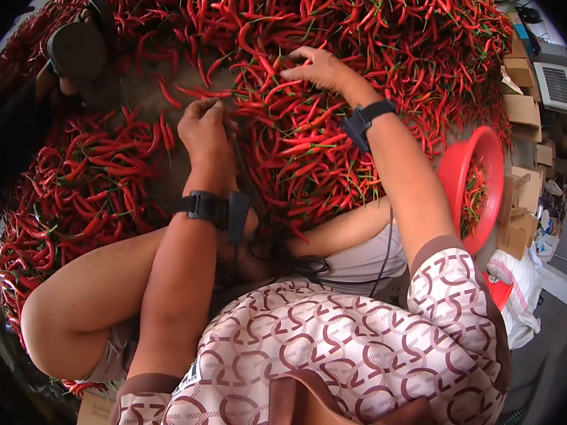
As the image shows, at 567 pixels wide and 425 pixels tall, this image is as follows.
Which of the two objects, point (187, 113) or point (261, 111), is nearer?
point (187, 113)

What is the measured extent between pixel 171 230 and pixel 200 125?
146mm

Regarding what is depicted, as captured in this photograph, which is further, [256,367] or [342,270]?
[342,270]

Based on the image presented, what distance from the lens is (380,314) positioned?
0.19 metres

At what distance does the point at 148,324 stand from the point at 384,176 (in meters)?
0.35

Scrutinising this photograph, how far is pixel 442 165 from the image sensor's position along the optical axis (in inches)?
21.95

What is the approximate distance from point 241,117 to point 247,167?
0.10 meters

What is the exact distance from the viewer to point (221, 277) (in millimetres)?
419

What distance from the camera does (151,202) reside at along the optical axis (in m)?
0.37

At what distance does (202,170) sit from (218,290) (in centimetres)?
26.5

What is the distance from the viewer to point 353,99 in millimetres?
274

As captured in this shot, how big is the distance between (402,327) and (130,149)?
483mm

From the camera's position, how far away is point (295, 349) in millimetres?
170

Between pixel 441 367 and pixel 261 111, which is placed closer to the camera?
pixel 441 367

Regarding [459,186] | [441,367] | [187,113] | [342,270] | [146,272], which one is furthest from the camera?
[459,186]

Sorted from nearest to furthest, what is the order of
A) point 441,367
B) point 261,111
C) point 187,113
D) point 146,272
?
point 441,367 → point 146,272 → point 187,113 → point 261,111

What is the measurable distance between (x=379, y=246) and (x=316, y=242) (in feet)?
0.42

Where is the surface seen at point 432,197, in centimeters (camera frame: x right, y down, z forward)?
(18.2, -2.0, 22.1)

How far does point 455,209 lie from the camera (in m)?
0.47

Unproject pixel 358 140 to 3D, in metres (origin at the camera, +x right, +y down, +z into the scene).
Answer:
(0.125, -0.121, 0.336)

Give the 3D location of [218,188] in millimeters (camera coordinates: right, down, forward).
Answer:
(-90, -33, 290)

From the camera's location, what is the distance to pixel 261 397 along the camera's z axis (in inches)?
4.94

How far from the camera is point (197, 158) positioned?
27.2 cm
